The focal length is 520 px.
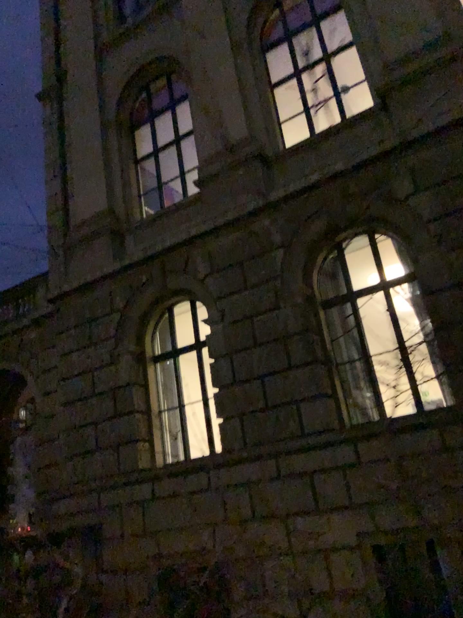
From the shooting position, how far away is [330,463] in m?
1.15

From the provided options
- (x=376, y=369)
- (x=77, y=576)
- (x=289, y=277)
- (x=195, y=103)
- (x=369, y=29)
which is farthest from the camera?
(x=376, y=369)

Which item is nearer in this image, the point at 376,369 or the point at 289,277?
the point at 289,277

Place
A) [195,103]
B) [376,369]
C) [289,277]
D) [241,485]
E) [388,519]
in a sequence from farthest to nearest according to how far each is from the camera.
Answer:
[376,369], [388,519], [241,485], [289,277], [195,103]

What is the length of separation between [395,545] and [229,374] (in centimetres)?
96

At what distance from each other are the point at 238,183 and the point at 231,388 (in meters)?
0.48

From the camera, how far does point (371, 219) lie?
2.62 ft

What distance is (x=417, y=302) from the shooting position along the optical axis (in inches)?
65.6

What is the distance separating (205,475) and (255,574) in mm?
289

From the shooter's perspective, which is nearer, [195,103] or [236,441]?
[195,103]

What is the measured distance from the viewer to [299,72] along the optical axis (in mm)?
772

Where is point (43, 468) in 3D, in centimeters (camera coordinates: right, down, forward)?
(-47, 42, 131)

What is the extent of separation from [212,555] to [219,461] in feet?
0.73

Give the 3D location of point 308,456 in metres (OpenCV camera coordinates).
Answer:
(0.18, 0.34, 1.16)

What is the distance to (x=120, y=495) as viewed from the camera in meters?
1.22

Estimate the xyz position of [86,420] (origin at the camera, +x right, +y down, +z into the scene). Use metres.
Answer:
(-0.29, 0.24, 1.05)

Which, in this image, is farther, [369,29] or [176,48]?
[176,48]

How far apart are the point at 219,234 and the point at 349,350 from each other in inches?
12.2

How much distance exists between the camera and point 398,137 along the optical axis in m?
0.82

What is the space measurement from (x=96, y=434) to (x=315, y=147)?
27.0 inches

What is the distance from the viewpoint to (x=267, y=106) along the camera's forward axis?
2.63 feet

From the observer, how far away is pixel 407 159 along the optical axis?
81 cm

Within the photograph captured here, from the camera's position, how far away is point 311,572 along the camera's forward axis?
3.90 feet
